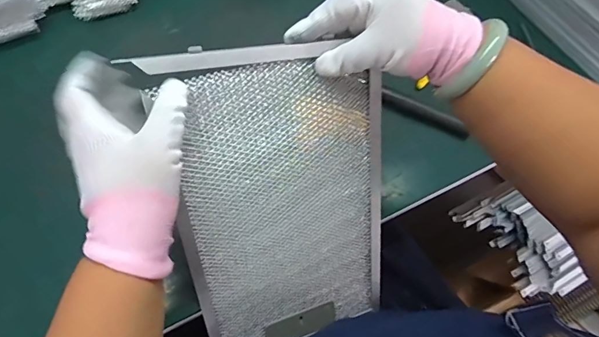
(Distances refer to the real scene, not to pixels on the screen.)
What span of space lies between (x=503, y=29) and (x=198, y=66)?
23.9cm

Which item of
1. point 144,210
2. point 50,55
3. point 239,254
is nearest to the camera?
point 144,210

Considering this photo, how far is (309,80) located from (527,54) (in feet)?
0.554

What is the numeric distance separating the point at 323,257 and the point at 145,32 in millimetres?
401

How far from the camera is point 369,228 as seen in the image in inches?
17.39

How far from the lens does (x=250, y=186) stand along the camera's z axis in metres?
0.357

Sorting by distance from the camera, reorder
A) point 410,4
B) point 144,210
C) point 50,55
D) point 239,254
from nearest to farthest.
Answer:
point 144,210 → point 410,4 → point 239,254 → point 50,55

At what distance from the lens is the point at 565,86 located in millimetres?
314

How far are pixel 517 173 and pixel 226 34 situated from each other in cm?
41.6

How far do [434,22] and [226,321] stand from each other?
1.126ft

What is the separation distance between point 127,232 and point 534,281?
23.69 inches

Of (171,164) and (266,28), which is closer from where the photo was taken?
(171,164)

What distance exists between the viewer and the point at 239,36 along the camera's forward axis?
0.574 m

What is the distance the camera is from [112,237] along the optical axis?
0.235 metres

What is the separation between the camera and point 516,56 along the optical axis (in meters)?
0.324

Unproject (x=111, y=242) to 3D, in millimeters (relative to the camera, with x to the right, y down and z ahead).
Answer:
(-117, 46, 234)

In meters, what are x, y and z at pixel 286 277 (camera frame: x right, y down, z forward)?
(-0.016, 0.117, 0.426)

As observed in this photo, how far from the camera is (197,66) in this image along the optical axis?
0.952 ft

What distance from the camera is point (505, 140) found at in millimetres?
347

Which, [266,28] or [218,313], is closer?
[218,313]

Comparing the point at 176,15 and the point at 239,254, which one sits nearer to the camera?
the point at 239,254

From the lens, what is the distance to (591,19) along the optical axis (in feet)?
1.876

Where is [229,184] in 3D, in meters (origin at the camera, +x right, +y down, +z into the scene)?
(-0.063, 0.014, 0.345)
